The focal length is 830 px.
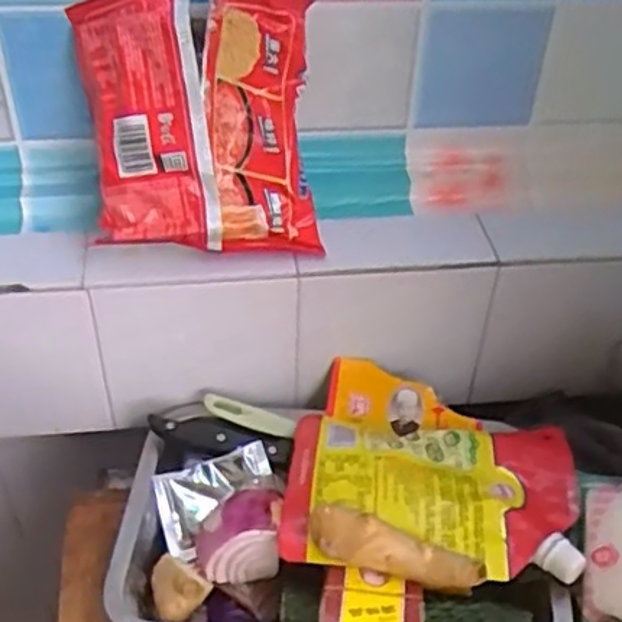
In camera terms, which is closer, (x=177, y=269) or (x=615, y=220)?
(x=177, y=269)

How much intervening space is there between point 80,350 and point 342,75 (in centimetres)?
28.6

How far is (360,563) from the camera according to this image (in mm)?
513

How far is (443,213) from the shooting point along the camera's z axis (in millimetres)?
655

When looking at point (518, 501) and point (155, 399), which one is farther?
point (155, 399)

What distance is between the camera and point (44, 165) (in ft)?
2.10

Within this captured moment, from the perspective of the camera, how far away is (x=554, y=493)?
0.57m

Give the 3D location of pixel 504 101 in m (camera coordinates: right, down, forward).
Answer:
(0.150, -0.162, 0.653)

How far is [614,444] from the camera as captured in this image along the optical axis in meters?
0.62

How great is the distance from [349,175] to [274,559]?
0.30 meters

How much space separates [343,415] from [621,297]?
0.23 metres

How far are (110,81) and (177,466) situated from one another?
27.6cm

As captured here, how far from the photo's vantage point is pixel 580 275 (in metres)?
0.63

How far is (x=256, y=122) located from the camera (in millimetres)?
581

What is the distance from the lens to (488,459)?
23.58 inches

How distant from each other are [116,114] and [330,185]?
0.18m

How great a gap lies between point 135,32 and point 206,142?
83 mm

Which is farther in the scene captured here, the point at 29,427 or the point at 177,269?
the point at 29,427

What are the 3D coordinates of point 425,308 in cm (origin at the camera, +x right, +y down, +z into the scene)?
(8.8, -0.1, 63.4)

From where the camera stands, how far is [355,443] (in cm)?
60.3

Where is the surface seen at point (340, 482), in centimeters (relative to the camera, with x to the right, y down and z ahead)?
(2.0, 11.8, 56.8)
